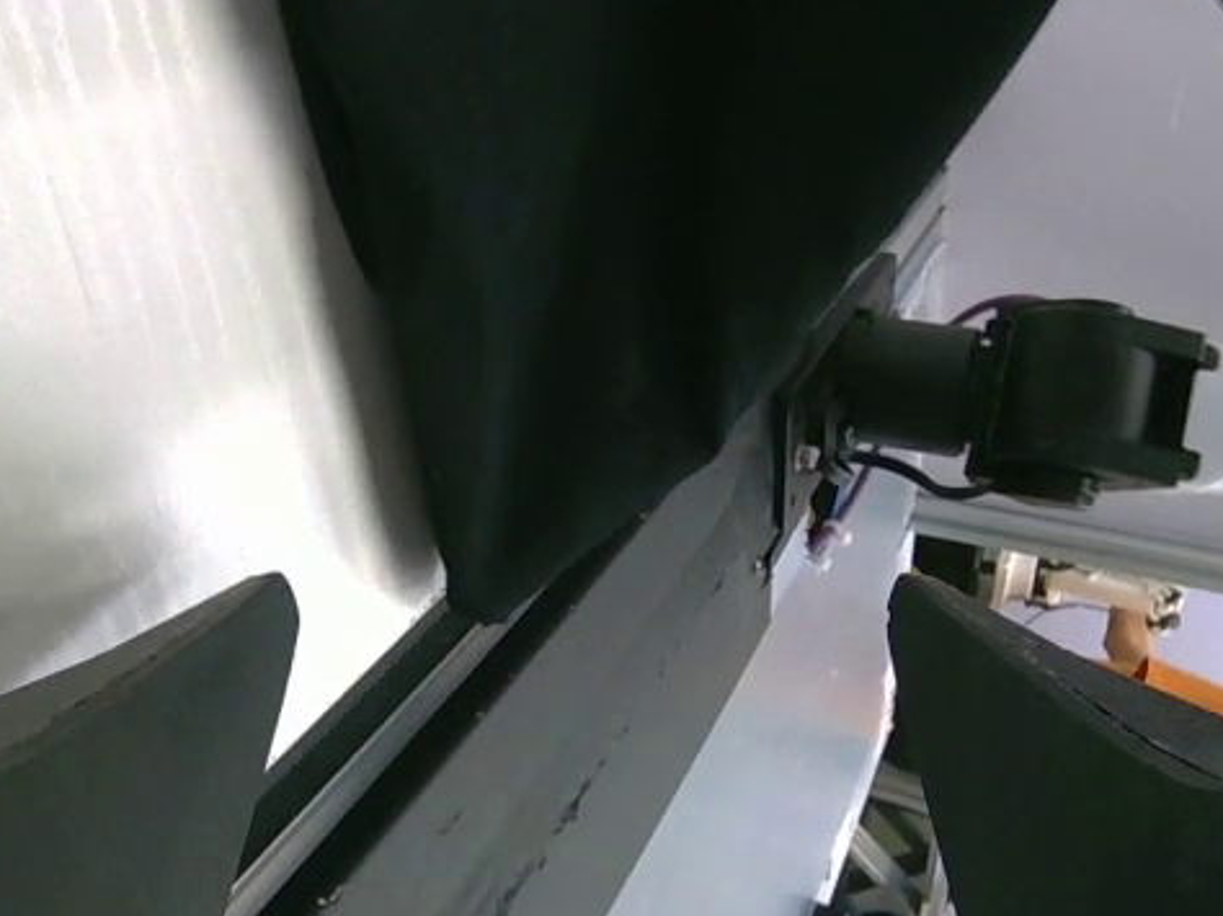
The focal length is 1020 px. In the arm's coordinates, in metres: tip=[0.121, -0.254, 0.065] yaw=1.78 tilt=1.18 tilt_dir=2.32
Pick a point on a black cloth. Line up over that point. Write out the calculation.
Black cloth: pixel (620, 184)
Spot straight below the gripper: (273, 525)
Error right in the picture ≈ 0.091 m
Error up in the picture ≈ 0.049 m
Picture right, in the arm's axes = (cos(yaw), sin(yaw)) = (cos(1.78), sin(1.78)) = (-0.208, 0.978)
Picture up, in the arm's axes = (-sin(yaw), cos(yaw)) = (-0.978, -0.208)
Move = error right · picture right + error up · picture up = 0.091 · (-0.208, 0.978) + 0.049 · (-0.978, -0.208) = (-0.067, 0.079) m
Goal = tip + move = (0.121, -0.254) + (-0.067, 0.079) = (0.054, -0.175) m
Length of the move = √((-0.067)² + 0.079²) = 0.104 m
Already lined up (within 0.02 m)? 0.104 ≥ 0.02, so no
